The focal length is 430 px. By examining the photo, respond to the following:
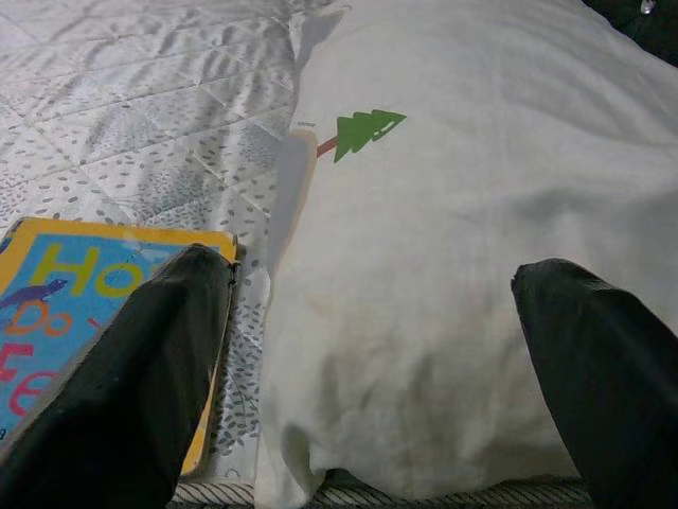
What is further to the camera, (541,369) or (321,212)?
(321,212)

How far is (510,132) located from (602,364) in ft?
0.577

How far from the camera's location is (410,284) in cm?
19.7

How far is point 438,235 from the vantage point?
0.658 feet

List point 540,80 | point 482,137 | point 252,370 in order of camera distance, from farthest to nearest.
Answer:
1. point 252,370
2. point 540,80
3. point 482,137

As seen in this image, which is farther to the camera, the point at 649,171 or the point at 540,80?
the point at 540,80

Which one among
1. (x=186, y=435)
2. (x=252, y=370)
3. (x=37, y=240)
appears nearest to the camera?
(x=186, y=435)

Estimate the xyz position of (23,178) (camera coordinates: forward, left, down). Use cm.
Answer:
(39.4, 28.9, -6.6)

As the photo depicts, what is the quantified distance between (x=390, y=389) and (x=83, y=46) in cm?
67.3

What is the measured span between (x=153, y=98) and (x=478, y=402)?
516 millimetres

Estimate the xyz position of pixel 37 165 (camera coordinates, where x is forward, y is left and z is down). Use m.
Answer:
(0.409, 0.287, -0.080)

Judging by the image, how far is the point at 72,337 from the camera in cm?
28.2

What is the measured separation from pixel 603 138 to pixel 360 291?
13.8 cm

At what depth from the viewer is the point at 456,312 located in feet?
0.617

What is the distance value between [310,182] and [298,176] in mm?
25

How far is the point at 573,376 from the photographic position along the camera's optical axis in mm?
80

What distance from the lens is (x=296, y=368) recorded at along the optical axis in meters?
0.211

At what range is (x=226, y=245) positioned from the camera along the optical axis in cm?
35.8

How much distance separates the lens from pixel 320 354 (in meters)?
0.204

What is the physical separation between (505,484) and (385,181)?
0.592ft

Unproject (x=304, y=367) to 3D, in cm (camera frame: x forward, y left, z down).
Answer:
(20.7, 1.7, 5.6)

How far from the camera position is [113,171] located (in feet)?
1.369

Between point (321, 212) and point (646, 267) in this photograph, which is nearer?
point (646, 267)
